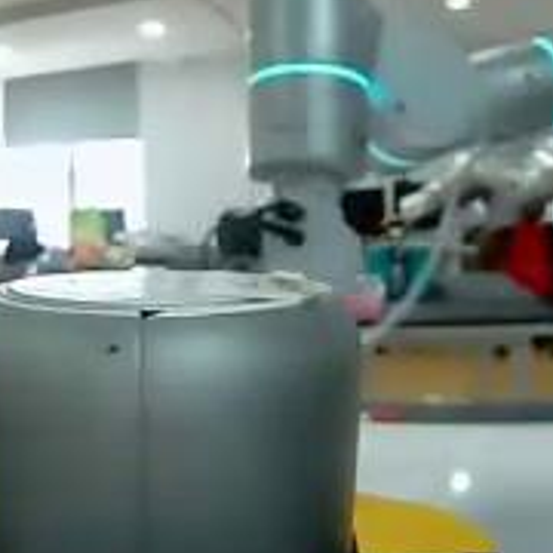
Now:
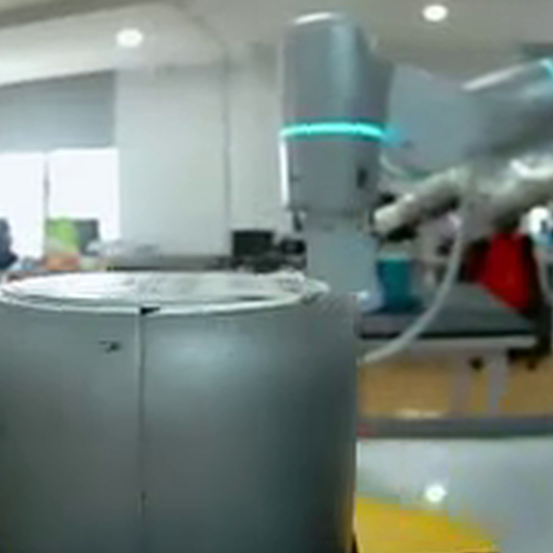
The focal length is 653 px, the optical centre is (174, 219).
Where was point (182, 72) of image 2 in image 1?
[206, 62]
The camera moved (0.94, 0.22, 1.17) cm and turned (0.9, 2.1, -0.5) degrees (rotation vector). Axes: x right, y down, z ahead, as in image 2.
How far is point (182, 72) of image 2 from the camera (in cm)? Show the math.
Same point in image 1: (206, 62)
Lens distortion: small
Without the rotation = (206, 62) rotated by (-0.9, -2.1, 0.5) degrees = (183, 73)
Parallax in x = 183 − 182 = 1 px, too small to triangulate
Depth by eye ≈ 511.5 cm
